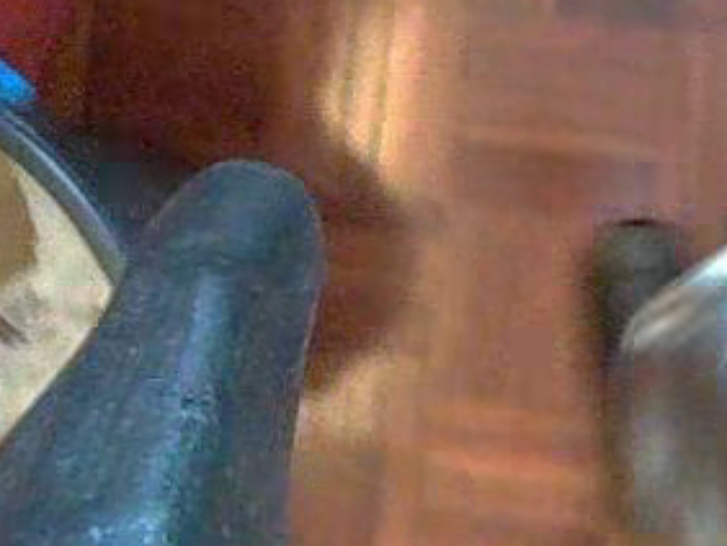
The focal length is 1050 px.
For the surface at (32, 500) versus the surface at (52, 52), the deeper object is the surface at (52, 52).
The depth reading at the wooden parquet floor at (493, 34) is 64.5 cm.
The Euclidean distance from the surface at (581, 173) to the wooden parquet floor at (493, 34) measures 10.4 cm.
